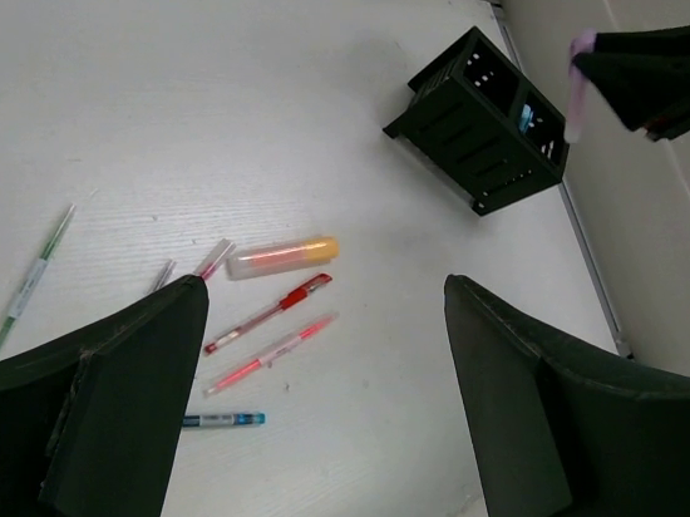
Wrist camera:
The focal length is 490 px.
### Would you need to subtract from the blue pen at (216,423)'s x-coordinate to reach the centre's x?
No.

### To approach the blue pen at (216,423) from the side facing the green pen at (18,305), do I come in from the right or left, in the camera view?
Left.

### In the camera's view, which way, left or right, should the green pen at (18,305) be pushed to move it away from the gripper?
Left.

